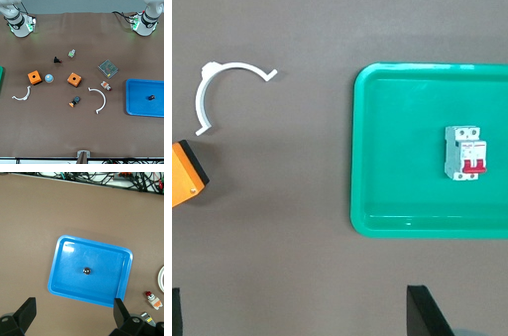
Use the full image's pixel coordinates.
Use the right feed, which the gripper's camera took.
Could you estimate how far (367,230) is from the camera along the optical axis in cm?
59.2

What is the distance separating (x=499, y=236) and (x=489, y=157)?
0.406ft

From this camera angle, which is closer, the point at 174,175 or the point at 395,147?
the point at 174,175

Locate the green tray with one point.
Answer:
(416, 182)

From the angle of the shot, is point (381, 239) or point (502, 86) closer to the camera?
point (502, 86)

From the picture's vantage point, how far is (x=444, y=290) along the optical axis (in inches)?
25.83

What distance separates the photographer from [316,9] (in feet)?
1.770

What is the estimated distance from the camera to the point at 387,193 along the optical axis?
0.611m

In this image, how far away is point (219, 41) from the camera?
1.775ft

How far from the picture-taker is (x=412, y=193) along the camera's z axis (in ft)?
2.012

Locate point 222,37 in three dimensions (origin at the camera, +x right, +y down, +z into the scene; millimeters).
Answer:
(-171, -190, 540)

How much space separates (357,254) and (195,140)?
1.032 feet

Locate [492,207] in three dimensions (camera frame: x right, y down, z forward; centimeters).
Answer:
(24.2, 6.3, 62.6)

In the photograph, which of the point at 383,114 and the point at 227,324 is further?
the point at 227,324

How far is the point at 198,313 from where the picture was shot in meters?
0.641

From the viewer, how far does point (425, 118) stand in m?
0.587

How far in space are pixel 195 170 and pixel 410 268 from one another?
0.375m

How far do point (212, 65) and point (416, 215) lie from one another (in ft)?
1.265
